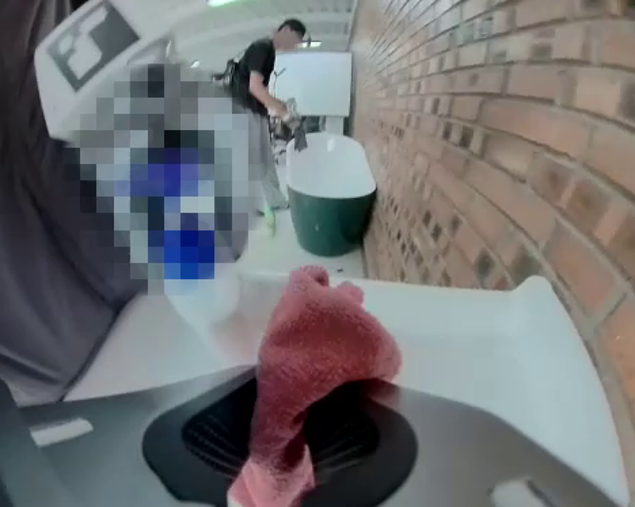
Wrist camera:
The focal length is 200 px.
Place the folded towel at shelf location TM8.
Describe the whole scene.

A pinkish-red cloth is in the foreground by the dark gripper, above a white surface. Behind it, a person in a dark top stands next to a green and white bathtub. A brick wall runs along the right, and part of the left side is pixelated.

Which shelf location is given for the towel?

TM8

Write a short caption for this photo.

A gripper camera's view of a cloth, with a person working beside a bathtub in the background.

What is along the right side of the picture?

A brick wall

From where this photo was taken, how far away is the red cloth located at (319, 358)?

0.071 metres

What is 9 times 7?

9 times 7 is 63.

